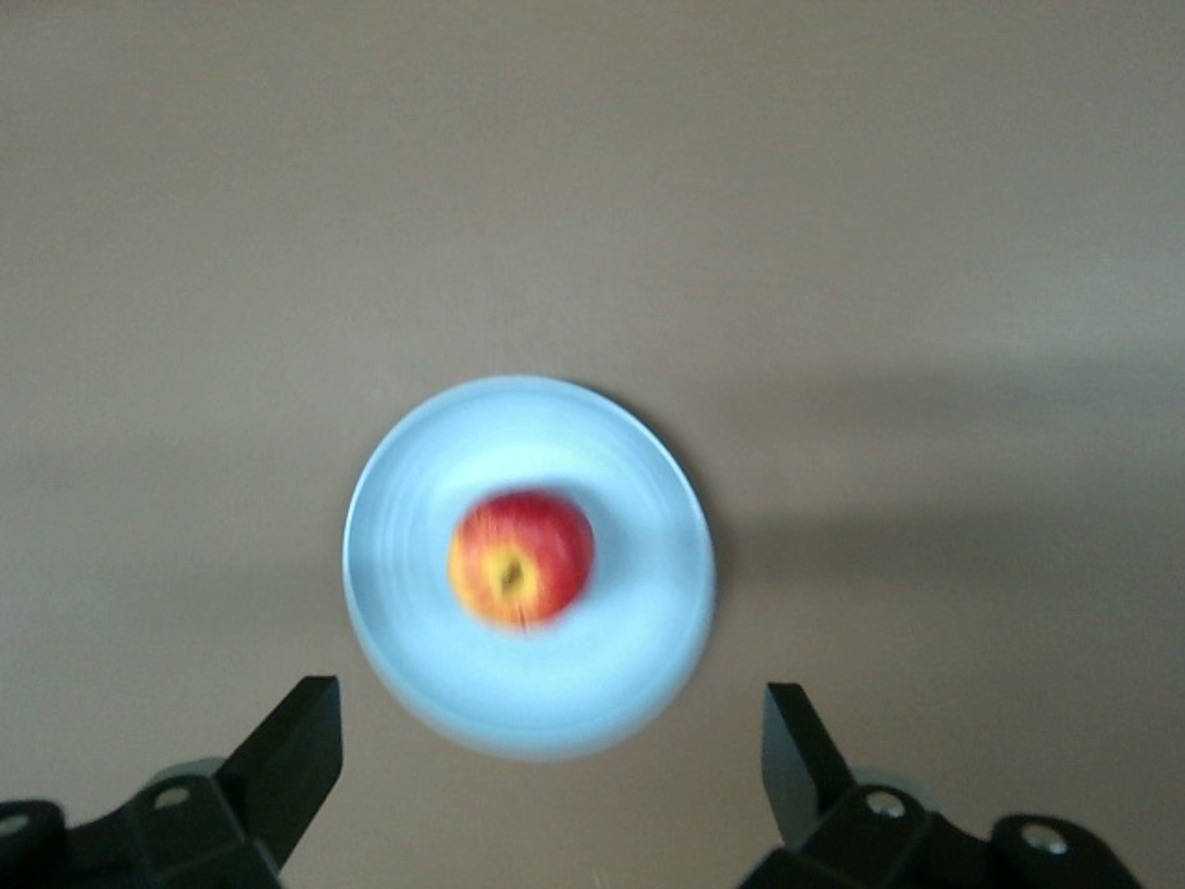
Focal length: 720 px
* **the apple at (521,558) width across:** 68 millimetres.
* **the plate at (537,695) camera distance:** 397 millimetres.
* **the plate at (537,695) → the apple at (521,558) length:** 105 millimetres.
